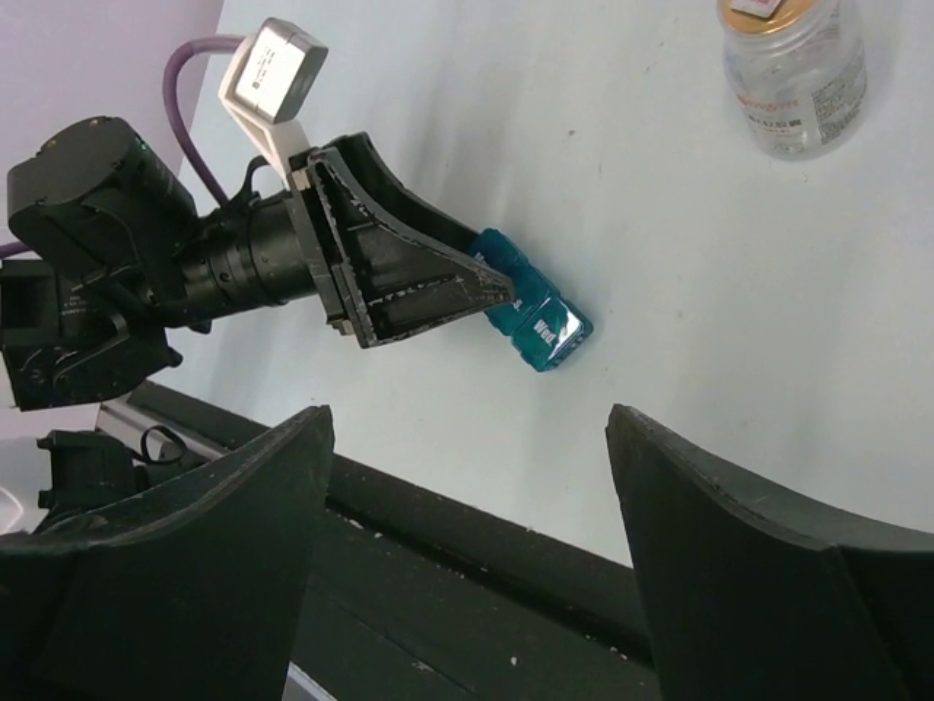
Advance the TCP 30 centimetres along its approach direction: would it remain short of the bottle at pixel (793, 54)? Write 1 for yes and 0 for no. 0
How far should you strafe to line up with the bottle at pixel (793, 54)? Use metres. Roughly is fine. 0.12 to the right
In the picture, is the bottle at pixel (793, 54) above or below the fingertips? above
